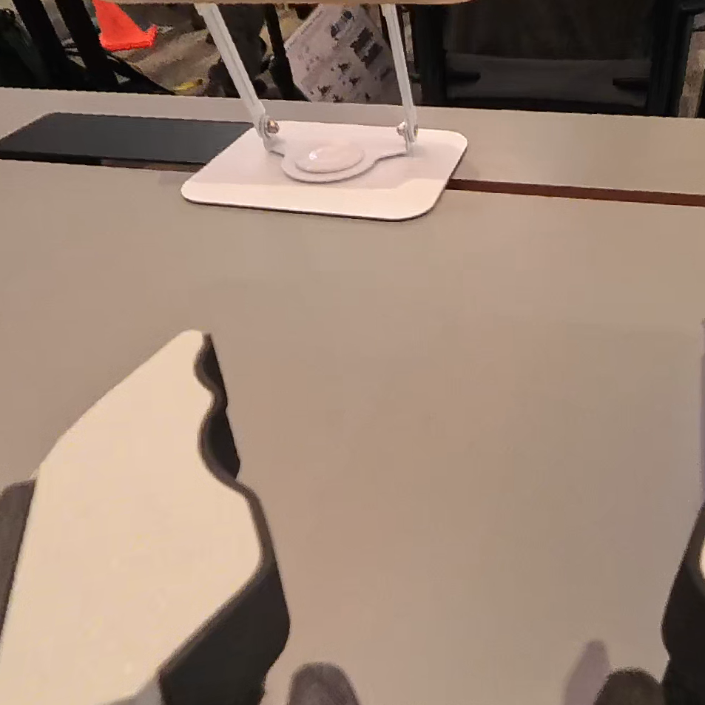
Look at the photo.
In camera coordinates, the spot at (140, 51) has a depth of 3.780 m.
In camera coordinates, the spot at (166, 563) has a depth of 0.077 m.
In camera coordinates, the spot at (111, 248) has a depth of 0.509 m.
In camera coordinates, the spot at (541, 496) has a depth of 0.268 m.
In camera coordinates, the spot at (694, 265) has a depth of 0.373 m.
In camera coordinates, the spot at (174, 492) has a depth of 0.087 m.
